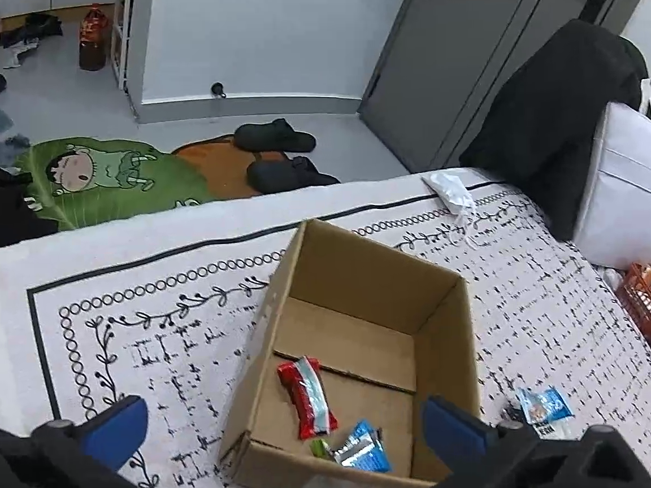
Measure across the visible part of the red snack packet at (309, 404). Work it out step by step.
Actual size ≈ 6.5 cm
Opposite edges: (295, 361), (320, 436)
Size in pixels = √((320 - 295)² + (436 - 361)²) = 79 px
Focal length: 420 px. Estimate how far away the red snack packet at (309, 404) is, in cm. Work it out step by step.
Depth = focal length · actual size / size in pixels = 420 · 6.5 / 79 = 34.6 cm
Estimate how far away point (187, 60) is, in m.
1.144
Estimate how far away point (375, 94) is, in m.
1.531
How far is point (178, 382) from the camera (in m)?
0.332
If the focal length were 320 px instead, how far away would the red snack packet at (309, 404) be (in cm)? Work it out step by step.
Depth = focal length · actual size / size in pixels = 320 · 6.5 / 79 = 26.3 cm
